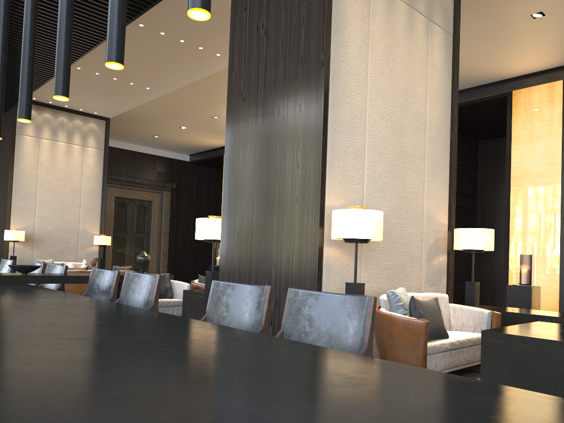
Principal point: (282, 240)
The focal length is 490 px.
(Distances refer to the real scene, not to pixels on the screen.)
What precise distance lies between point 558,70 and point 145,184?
1172 cm

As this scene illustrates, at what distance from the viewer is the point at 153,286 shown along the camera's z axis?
296 cm

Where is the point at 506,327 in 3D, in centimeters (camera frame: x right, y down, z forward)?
(162, 63, 351)

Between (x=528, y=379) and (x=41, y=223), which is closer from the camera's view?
(x=528, y=379)

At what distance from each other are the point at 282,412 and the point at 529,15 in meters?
7.54

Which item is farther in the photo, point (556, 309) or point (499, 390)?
point (556, 309)

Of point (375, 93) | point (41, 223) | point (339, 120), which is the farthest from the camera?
point (41, 223)

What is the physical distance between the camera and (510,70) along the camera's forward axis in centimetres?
853

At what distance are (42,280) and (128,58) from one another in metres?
5.70

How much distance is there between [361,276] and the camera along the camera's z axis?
4110mm

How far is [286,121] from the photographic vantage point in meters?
4.04

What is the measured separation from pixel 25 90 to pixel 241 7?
9.13 ft

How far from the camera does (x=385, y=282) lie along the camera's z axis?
4333 mm

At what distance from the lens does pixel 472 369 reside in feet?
14.6

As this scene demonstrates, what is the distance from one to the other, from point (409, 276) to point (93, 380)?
13.1 feet

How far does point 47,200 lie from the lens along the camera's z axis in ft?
35.5

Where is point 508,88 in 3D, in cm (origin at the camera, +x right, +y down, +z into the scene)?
(416, -278, 896)

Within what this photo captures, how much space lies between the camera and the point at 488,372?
10.6 ft

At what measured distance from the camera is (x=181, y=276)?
54.5 feet

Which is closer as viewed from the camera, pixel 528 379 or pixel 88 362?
pixel 88 362

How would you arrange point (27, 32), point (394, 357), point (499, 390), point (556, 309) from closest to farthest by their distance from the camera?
point (499, 390) → point (27, 32) → point (394, 357) → point (556, 309)

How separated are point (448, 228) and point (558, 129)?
185 inches

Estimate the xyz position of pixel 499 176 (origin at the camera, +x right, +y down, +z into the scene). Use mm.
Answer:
(5322, -1560, 11913)
